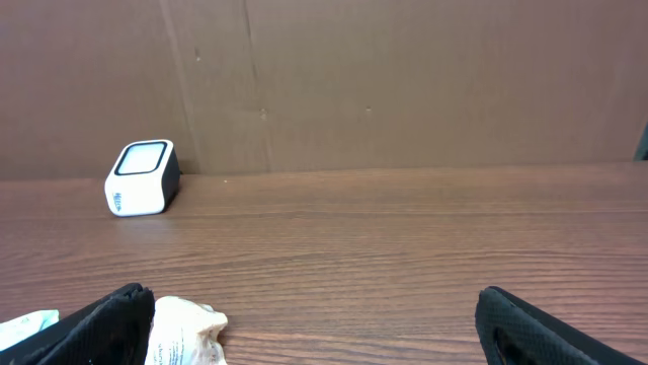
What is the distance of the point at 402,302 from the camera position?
32.5 centimetres

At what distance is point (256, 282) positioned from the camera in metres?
0.367

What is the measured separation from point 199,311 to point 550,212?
0.455 m

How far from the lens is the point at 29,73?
2.009 ft

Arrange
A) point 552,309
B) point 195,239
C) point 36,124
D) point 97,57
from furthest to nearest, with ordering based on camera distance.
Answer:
point 36,124, point 97,57, point 195,239, point 552,309

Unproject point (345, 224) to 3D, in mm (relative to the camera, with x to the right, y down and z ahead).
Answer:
(34, 61, 460)

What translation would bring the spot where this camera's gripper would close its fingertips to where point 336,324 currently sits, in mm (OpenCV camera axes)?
(15, 100, 212)

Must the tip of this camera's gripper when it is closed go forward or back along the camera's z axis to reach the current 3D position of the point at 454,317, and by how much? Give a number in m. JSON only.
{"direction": "forward", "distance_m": 0.208}

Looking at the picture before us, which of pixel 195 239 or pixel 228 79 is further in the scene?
pixel 228 79

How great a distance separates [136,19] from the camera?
1.806ft

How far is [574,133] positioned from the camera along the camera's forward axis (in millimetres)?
560

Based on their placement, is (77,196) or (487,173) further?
(77,196)

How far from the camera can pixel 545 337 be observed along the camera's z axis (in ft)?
0.222

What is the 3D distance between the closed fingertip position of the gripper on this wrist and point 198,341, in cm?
21.4

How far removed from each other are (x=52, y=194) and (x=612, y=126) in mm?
1026

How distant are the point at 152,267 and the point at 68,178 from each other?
460mm

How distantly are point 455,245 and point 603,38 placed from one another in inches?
16.21

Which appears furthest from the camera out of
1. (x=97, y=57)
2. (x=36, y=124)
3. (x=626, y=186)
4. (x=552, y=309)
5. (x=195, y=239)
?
(x=36, y=124)

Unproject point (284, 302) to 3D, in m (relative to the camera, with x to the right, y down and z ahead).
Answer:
(-0.038, 0.125, 0.337)

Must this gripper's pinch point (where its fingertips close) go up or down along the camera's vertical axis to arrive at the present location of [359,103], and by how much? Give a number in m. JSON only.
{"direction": "up", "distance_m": 0.169}

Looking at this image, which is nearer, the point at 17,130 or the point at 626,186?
the point at 626,186

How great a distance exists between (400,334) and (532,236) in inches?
8.99

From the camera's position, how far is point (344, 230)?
0.445m

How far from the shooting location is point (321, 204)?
0.517 m

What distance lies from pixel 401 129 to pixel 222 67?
333mm

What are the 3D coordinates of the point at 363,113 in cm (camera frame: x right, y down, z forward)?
(7.5, -12.0, 58.1)

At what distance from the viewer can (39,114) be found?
647mm
